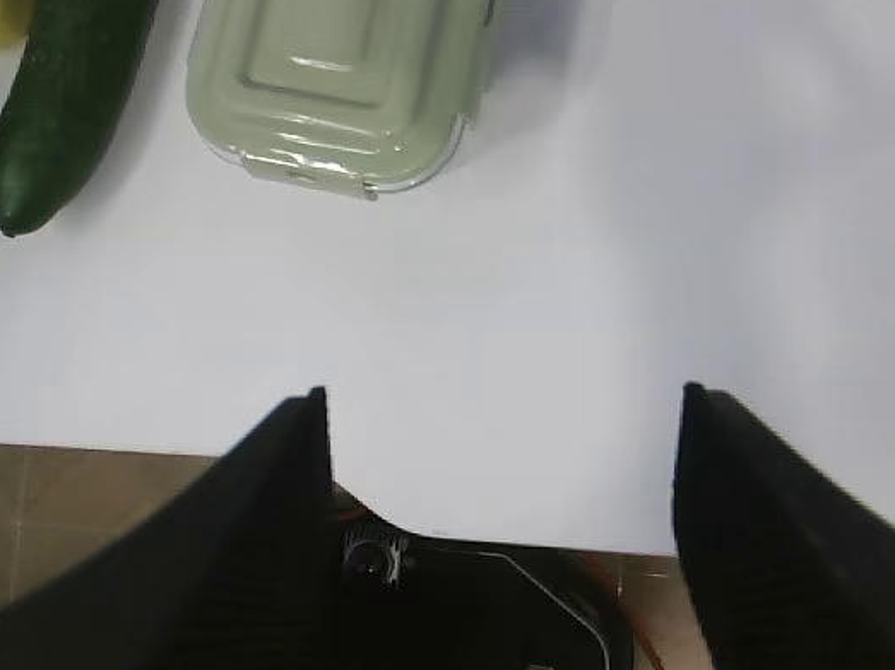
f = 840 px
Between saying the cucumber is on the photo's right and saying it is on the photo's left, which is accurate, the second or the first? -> the second
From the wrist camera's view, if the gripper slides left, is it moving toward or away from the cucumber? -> toward
